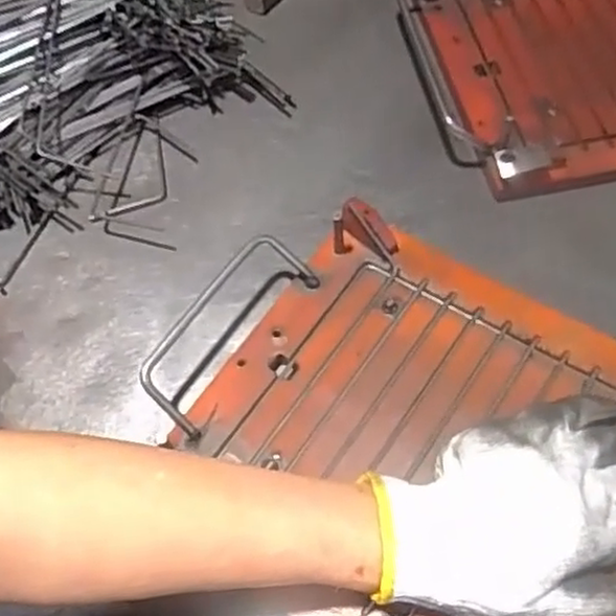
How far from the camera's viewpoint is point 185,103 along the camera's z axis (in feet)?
1.964

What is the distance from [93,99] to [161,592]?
40.2cm

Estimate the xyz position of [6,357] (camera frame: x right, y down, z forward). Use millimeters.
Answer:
(-196, 34, 495)

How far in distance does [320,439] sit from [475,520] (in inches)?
4.43

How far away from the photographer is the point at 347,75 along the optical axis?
2.012ft

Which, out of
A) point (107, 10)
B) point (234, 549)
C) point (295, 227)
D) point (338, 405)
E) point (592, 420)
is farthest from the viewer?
point (107, 10)

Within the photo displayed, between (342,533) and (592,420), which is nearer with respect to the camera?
(342,533)

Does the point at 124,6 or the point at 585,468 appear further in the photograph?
the point at 124,6

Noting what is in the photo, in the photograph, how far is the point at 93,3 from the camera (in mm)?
595

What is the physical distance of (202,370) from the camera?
476 millimetres

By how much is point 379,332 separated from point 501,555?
16.9 centimetres

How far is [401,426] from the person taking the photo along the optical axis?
1.419 feet

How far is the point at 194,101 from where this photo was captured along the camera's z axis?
0.599m

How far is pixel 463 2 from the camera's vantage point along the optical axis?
2.072ft

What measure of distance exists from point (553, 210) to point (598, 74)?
0.398 feet

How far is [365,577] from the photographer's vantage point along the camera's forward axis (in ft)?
1.073

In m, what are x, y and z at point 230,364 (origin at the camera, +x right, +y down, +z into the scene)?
(-0.048, 0.036, 0.466)

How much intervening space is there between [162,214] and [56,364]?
5.14 inches

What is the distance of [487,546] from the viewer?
0.345 meters

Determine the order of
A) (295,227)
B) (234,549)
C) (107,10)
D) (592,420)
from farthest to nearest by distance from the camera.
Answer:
(107,10) → (295,227) → (592,420) → (234,549)

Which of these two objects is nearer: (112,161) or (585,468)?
(585,468)

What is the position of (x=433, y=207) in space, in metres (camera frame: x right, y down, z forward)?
(0.090, -0.070, 0.536)

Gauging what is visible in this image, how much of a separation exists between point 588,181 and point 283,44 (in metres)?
0.282
